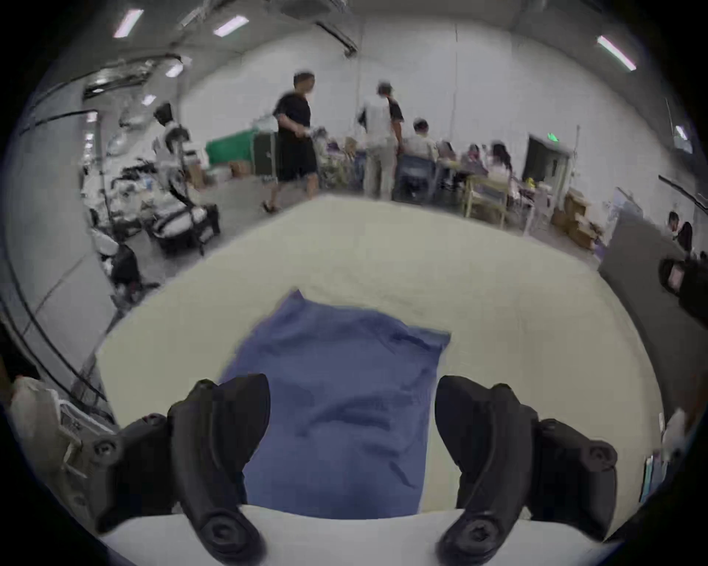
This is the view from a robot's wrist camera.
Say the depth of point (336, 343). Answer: 0.37 metres
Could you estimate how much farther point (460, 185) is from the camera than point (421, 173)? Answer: 1.19 metres
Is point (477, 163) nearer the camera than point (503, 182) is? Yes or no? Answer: No
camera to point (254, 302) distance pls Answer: 0.48 metres
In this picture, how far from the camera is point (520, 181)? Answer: 2.30 metres
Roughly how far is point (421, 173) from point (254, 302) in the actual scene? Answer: 2.82 metres
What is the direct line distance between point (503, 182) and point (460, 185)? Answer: 1.95 metres
